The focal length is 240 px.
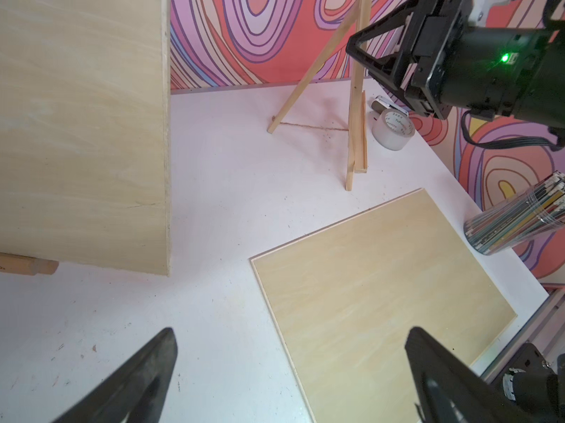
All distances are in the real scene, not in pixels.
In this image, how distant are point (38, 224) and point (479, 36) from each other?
0.439 m

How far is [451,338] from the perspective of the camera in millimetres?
400

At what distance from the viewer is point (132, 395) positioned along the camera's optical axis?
0.073 meters

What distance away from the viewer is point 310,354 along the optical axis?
344mm

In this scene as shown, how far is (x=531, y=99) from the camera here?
166 millimetres

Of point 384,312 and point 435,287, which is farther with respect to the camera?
point 435,287

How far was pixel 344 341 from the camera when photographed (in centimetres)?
36.2

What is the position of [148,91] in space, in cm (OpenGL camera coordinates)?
(-10.4, 8.8, -18.7)

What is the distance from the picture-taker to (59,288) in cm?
31.9

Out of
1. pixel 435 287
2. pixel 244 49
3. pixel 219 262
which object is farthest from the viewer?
pixel 244 49

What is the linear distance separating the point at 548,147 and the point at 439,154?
0.232 m

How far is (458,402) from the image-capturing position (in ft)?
0.214

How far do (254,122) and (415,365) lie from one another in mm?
528

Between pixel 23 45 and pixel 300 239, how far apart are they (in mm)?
366

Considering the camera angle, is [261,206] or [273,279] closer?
[273,279]

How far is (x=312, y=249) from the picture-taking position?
0.422 meters

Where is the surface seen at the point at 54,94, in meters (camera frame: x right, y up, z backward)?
(-0.176, 0.085, -0.188)
